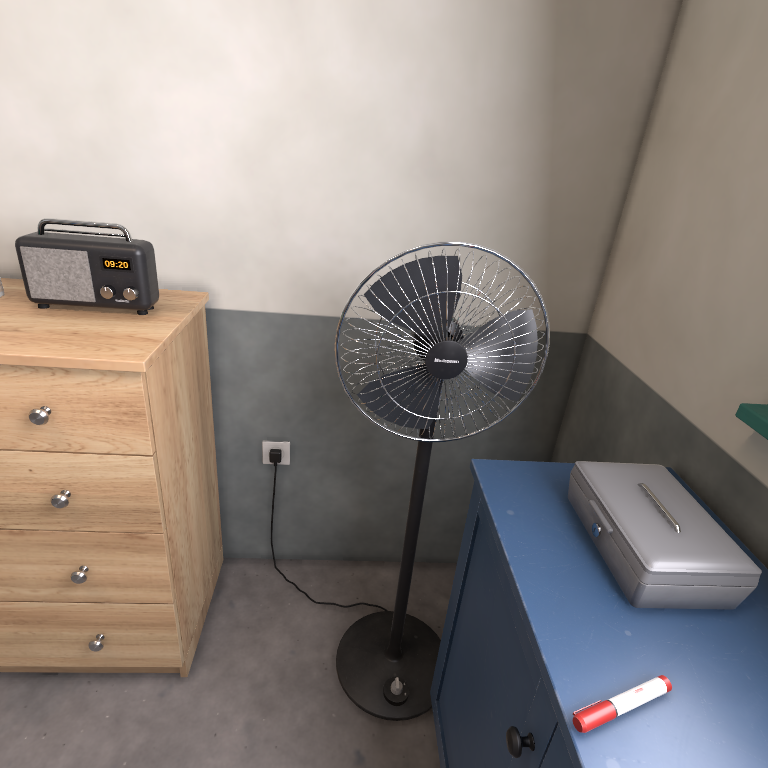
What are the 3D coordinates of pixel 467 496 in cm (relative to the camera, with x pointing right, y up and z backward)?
(27.9, -37.6, -166.8)

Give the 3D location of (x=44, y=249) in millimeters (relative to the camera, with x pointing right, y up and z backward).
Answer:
(-696, 276, -1022)

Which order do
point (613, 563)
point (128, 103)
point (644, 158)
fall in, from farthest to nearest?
point (644, 158) > point (128, 103) > point (613, 563)

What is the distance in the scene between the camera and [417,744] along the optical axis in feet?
4.103

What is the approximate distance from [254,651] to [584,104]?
1.673 m

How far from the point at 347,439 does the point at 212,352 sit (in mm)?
473

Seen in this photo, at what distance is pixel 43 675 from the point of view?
1.320 metres

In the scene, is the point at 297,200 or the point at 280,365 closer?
the point at 297,200

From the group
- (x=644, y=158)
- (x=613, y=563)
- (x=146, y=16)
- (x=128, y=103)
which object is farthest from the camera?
(x=644, y=158)

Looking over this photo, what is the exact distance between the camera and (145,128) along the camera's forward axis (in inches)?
44.82

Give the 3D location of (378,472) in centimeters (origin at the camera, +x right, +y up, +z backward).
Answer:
(-1.8, -28.5, -160.5)

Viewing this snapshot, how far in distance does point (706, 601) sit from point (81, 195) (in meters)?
1.478

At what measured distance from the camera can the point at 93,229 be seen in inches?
48.40

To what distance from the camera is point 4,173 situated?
116.4cm

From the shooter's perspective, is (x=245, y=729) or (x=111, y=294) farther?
(x=245, y=729)

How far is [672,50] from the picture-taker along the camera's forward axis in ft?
3.646

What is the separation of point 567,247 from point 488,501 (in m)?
0.777

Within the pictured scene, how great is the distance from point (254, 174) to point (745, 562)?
1.208 meters

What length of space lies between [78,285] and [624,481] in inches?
44.57

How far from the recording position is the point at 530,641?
651mm

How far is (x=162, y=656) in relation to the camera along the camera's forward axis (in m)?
1.276

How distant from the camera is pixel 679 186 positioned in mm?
1062

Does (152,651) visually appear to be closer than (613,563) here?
No
